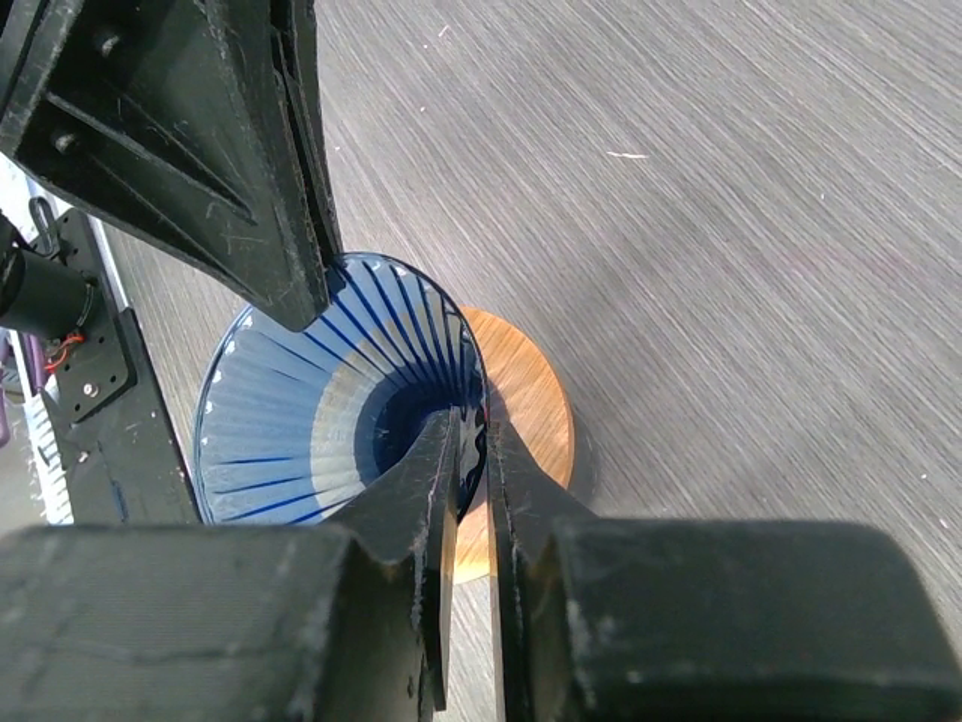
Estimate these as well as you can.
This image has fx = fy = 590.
**With 5 cm more along my pointing direction, would I still be short of the cone at (301, 438)?**
no

**The gripper needs to line up with the cone at (301, 438); what side-to-side move does that take?**
left 5.9 cm

